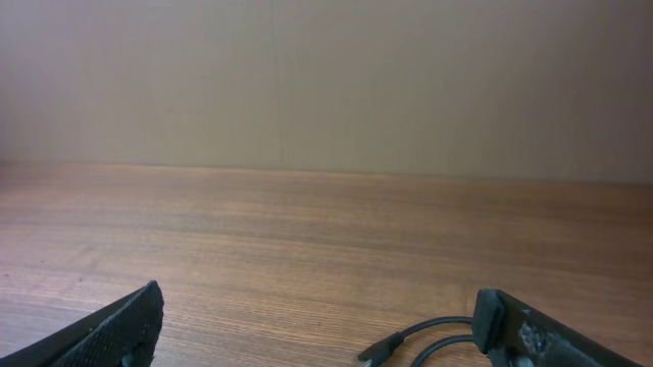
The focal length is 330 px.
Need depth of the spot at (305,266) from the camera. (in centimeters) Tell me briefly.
Approximately 39 cm.
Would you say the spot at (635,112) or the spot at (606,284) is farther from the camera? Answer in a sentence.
The spot at (635,112) is further.
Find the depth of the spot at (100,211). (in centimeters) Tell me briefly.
Roughly 54 cm.
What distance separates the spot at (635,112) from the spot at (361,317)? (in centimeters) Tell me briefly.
approx 54 cm
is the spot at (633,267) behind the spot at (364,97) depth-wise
no
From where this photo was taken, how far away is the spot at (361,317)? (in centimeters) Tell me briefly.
Depth: 32 cm.
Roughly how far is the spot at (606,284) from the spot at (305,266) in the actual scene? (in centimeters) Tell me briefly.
About 32 cm, straight-line.
